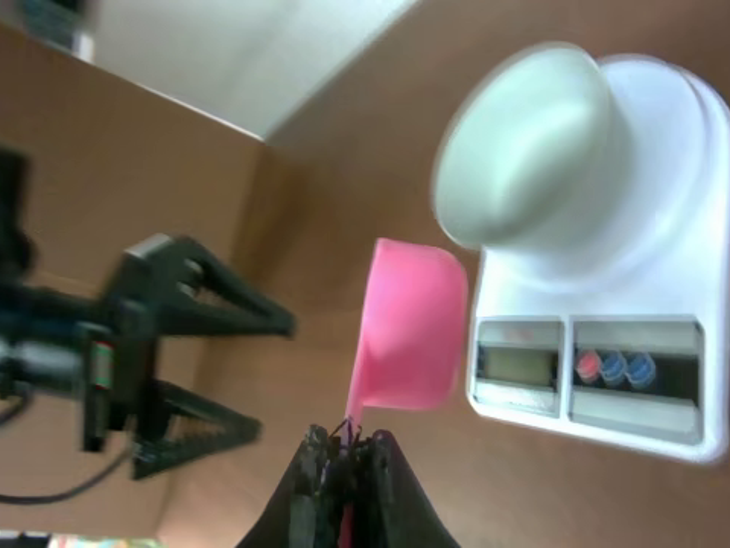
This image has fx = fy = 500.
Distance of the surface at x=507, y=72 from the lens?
About 299 millimetres from the camera.
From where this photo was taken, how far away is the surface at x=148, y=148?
It's 952 millimetres away.
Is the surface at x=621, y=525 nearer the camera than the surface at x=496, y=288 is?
yes
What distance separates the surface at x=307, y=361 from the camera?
About 584 millimetres from the camera.
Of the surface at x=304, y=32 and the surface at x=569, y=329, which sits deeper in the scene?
The surface at x=304, y=32 is farther.
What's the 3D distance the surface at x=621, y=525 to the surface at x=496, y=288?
Somewhere around 153 millimetres.
